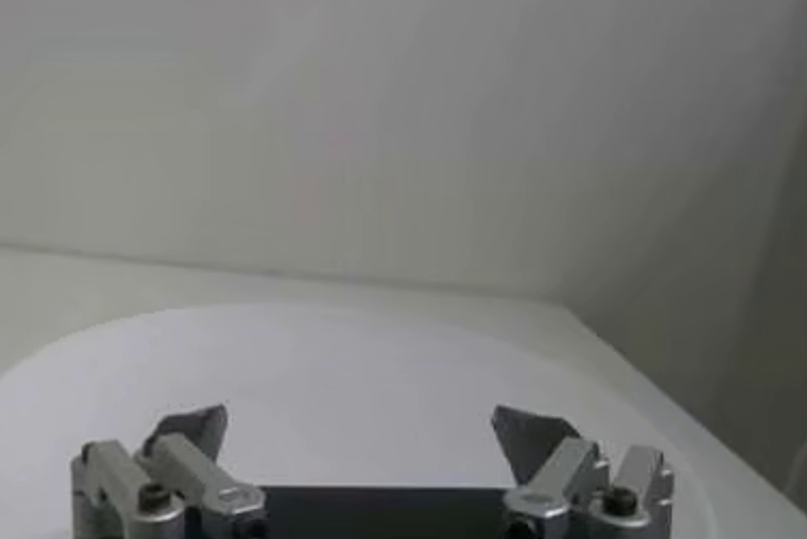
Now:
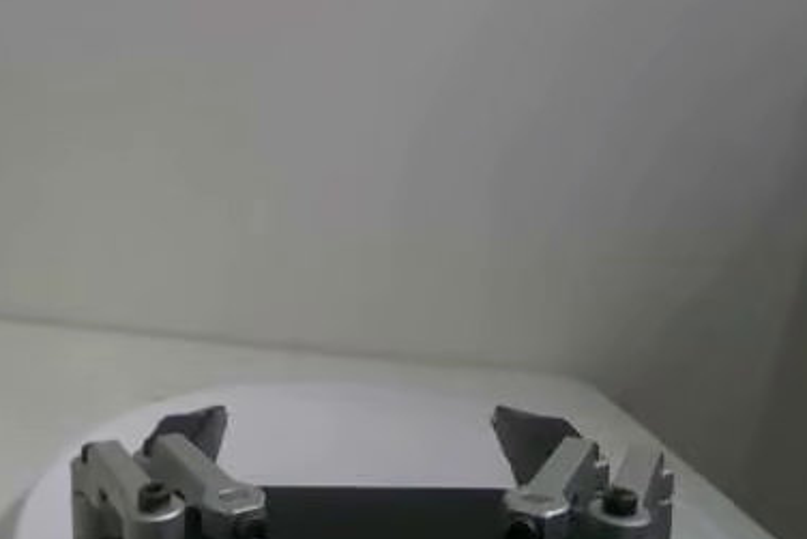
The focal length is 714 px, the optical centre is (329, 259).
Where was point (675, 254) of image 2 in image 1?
[651, 175]
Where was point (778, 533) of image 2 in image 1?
[743, 448]
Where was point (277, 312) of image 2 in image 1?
[251, 234]
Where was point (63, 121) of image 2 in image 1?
[24, 37]
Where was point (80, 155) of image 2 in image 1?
[43, 74]
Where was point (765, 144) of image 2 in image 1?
[747, 62]
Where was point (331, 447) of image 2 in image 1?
[295, 362]
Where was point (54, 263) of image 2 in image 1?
[22, 185]
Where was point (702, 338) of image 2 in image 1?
[677, 259]
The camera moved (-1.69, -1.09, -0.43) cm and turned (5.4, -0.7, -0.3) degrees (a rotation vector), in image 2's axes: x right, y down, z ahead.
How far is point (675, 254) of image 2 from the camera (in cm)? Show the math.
Same point in image 1: (651, 175)
Lens distortion: small
With the camera's turn undone = (651, 175) rotated by (-5.4, 0.7, 0.3) degrees = (660, 244)
Shift in x = 660 − 675 = -15 px
Pixels from centre = 660 − 329 = 331 px
Depth = (focal length × move right − pixels from centre × move ahead) ÷ shift = (714 × (-1.69) − 331 × (-0.43)) ÷ (-15) = (-1206.66 − (-142.33)) ÷ (-15) = -1064.33 ÷ (-15) = 71.0 cm
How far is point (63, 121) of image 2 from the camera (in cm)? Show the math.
Same point in image 1: (24, 37)
Lens distortion: small
With the camera's turn undone = (24, 37) rotated by (-5.4, 0.7, 0.3) degrees = (42, 108)
Shift in x = 42 − 63 = -21 px
Pixels from centre = 42 − 329 = -287 px
Depth = (focal length × move right − pixels from centre × move ahead) ÷ shift = (714 × (-1.69) − (-287) × (-0.43)) ÷ (-21) = (-1206.66 − 123.41) ÷ (-21) = -1330.07 ÷ (-21) = 63.3 cm
